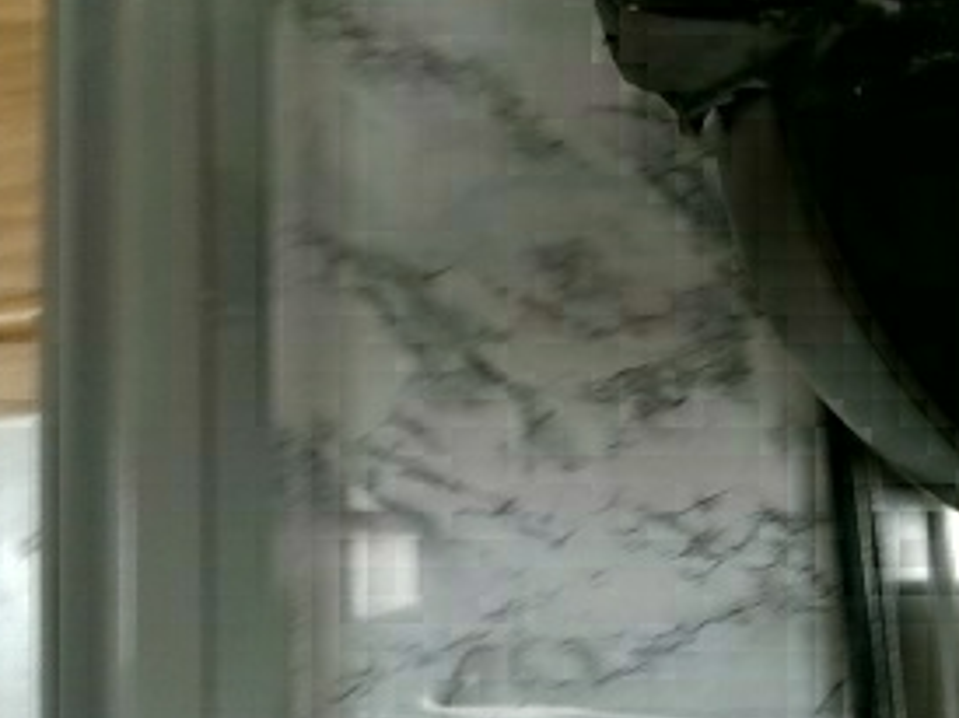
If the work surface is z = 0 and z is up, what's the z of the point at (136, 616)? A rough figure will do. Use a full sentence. Measured up from the work surface, the point at (136, 616) is at 0.08 m.
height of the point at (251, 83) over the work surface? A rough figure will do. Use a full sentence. Measured up from the work surface, the point at (251, 83) is at 0.07 m.
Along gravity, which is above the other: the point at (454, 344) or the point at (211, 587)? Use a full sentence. Of the point at (454, 344) and the point at (211, 587), the point at (211, 587) is higher.
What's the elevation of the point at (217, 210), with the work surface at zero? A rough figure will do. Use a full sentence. Measured up from the work surface, the point at (217, 210) is at 0.08 m.
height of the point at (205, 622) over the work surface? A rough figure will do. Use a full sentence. The point at (205, 622) is 0.08 m above the work surface.
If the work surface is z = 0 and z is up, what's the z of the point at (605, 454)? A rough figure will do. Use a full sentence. Relative to the work surface, the height of the point at (605, 454) is 0.00 m.
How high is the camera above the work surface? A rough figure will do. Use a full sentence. The camera is 0.26 m above the work surface.
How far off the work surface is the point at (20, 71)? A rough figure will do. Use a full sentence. Relative to the work surface, the height of the point at (20, 71) is 0.02 m.
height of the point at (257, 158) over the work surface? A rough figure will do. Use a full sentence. Relative to the work surface, the height of the point at (257, 158) is 0.07 m.
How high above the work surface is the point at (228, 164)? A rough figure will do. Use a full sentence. The point at (228, 164) is 0.07 m above the work surface.
